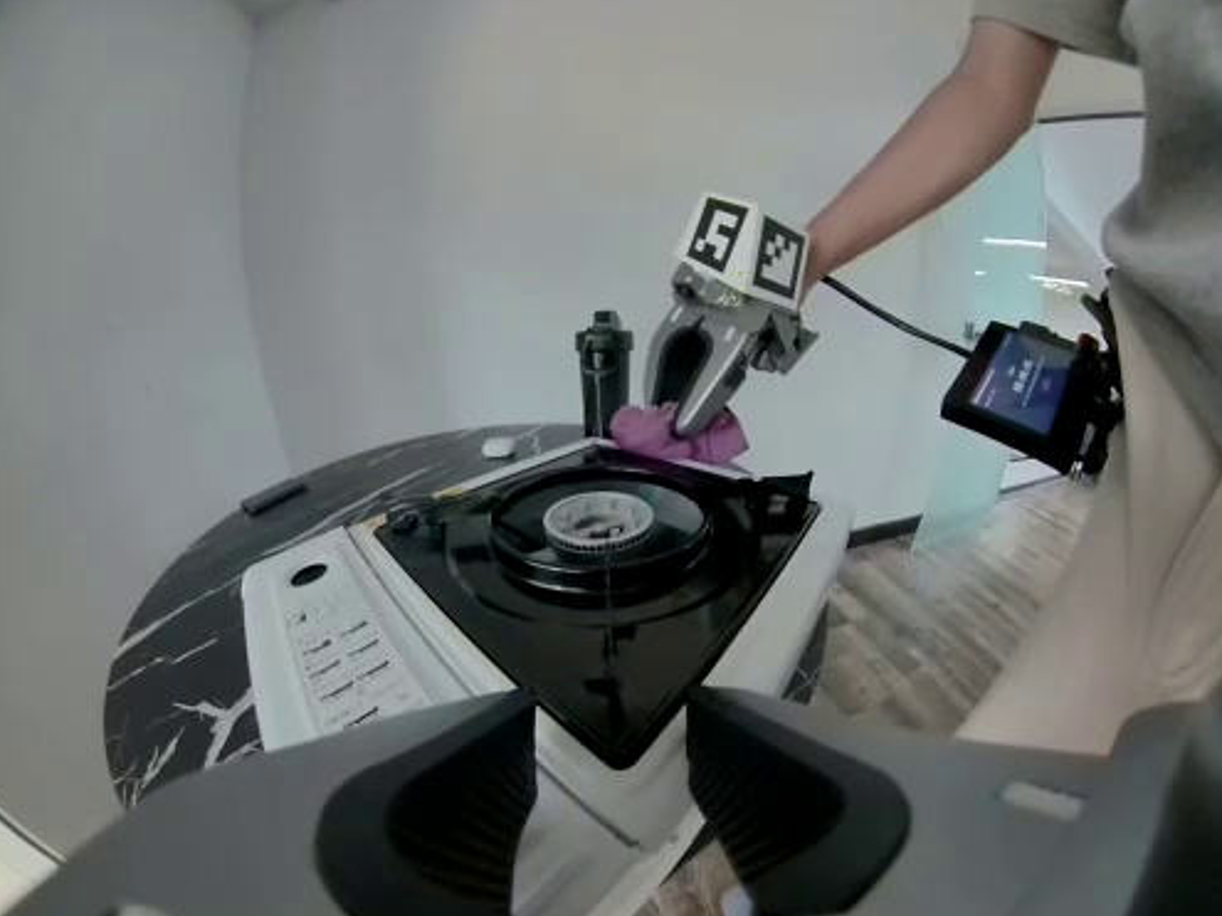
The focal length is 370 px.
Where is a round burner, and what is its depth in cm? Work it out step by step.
Location: (596, 519)
Opposite edges: (544, 523), (650, 523)
Span in pixels = 650 − 544 = 106 px
Actual span ≈ 6.5 cm
Depth = focal length × actual span ÷ span in pixels = 370 × 6.5 ÷ 106 = 22.7 cm
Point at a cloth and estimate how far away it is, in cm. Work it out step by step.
Location: (645, 430)
Opposite edges: (610, 424), (745, 439)
Span in pixels = √((745 − 610)² + (439 − 424)²) = 136 px
Actual span ≈ 12.7 cm
Depth = focal length × actual span ÷ span in pixels = 370 × 12.7 ÷ 136 = 34.6 cm
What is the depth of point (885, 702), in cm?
95.9
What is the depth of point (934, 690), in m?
0.964
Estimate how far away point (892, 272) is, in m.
1.058
